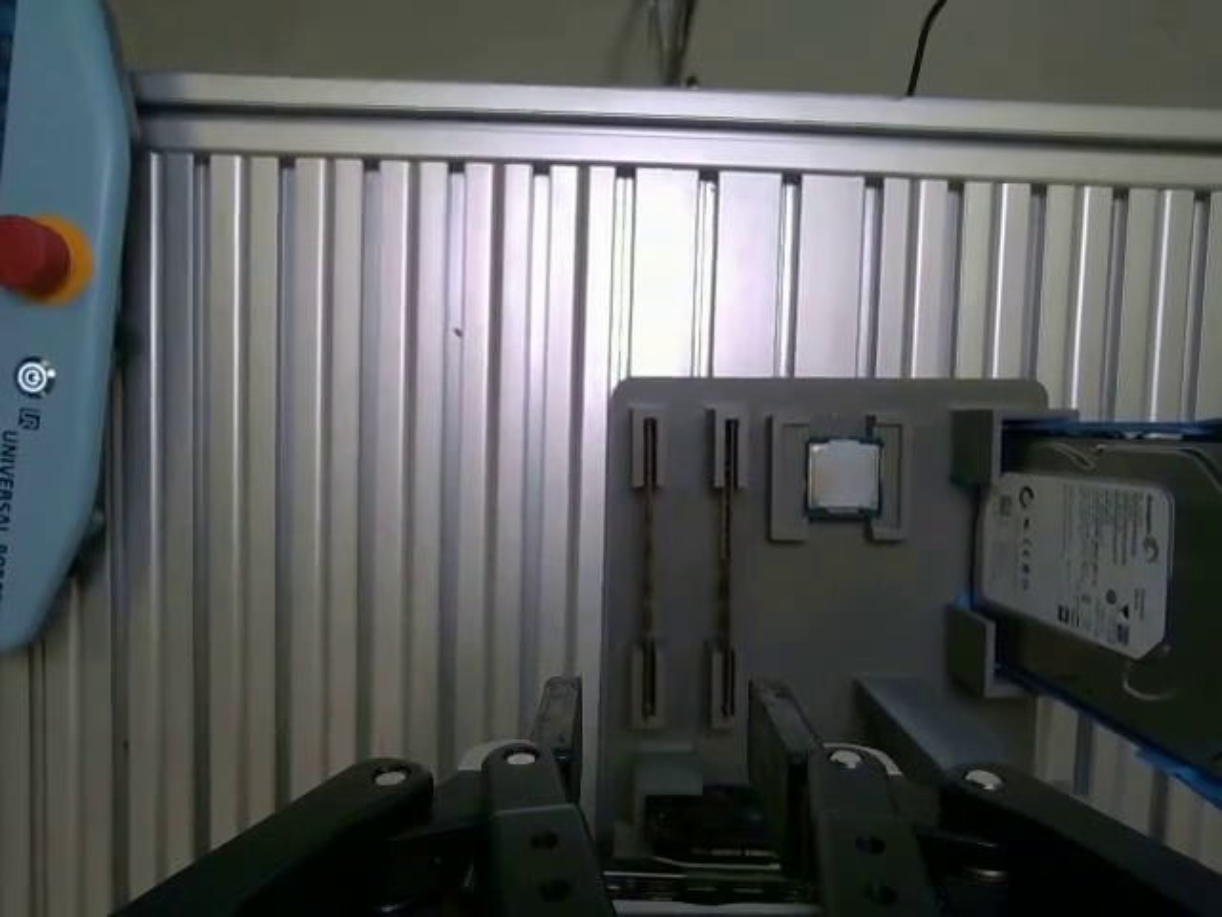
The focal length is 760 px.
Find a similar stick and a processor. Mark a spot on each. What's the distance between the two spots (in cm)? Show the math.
Similar stick: at (726, 575), depth ≈ 35.3 cm
Processor: at (841, 480), depth ≈ 34.4 cm
Offset across the image ≈ 6.8 cm
Depth offset = 35.3 − 34.4 = 0.9 cm
Total distance = √(offset across the image² + depth offset²) = √(6.8² + 0.9²) = 6.9 cm
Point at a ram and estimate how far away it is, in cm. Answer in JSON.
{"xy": [648, 575], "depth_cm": 35.4}
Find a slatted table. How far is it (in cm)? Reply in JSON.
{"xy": [384, 480], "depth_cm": 35.9}
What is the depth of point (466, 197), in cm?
35.4
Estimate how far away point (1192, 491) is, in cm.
22.7
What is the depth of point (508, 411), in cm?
35.8
